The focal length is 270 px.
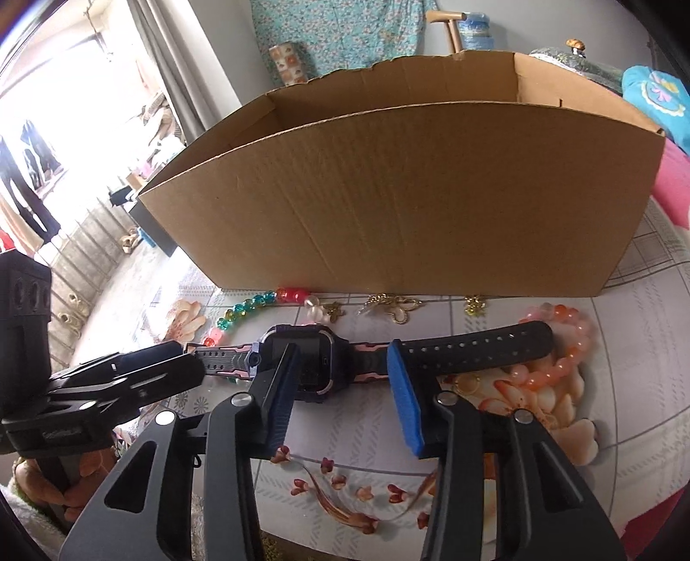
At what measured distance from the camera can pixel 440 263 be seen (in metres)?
0.128

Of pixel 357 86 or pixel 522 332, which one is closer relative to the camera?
pixel 522 332

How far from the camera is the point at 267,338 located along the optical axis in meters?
0.143

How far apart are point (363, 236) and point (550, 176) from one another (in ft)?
0.288

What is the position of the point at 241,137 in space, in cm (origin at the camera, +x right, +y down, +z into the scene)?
(-10.5, -15.4, 23.0)

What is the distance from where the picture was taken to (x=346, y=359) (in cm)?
13.6

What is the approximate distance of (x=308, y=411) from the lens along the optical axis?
0.136 m

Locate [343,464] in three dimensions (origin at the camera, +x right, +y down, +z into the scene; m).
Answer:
(0.000, 0.090, 0.112)

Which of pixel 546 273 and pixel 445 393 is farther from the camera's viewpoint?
pixel 546 273

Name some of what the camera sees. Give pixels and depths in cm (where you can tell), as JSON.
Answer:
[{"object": "pink bead bracelet", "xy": [565, 345]}, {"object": "open cardboard box", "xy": [410, 194], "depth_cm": 9.7}, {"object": "watch", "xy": [317, 358], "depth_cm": 13.4}]

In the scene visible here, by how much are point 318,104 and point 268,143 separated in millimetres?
241

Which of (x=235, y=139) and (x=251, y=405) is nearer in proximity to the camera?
(x=251, y=405)

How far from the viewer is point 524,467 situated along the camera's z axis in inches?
1.75

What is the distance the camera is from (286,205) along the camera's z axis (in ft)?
0.386

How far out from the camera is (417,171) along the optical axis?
8.7 centimetres

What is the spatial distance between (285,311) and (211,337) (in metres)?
0.065

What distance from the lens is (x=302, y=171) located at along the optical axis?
0.099m

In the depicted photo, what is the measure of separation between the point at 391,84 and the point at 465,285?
0.804 feet
